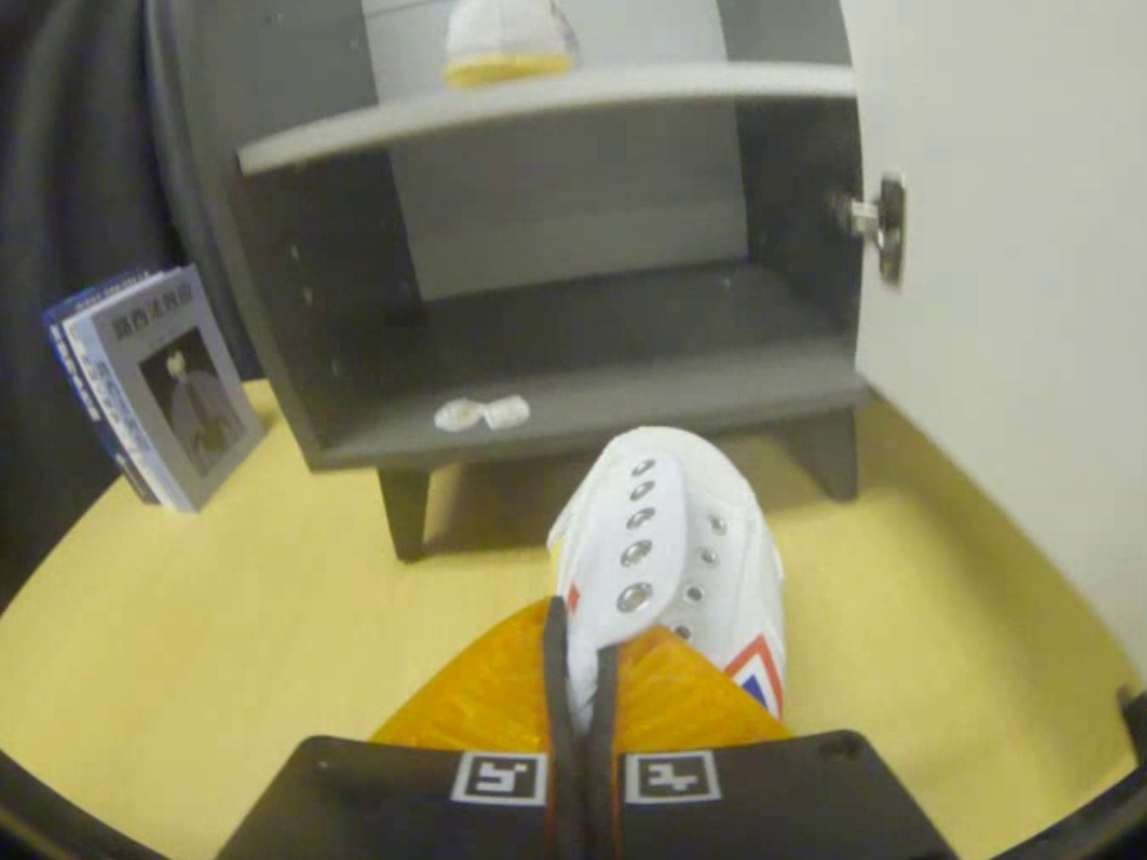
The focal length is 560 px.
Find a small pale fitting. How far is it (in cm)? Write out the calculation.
Location: (481, 413)
Endpoints: (433, 417), (528, 411)
Span in pixels = √((528 − 433)² + (417 − 411)²) = 95 px
True span ≈ 6.1 cm
Distance = focal length × true span / span in pixels = 560 × 6.1 / 95 = 36.0 cm
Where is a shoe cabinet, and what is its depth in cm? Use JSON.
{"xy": [537, 147], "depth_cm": 49.1}
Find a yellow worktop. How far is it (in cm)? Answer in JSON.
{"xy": [197, 622], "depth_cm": 32.6}
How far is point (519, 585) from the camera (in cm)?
36.1
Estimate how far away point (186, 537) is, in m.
0.423
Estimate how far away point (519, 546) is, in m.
0.396
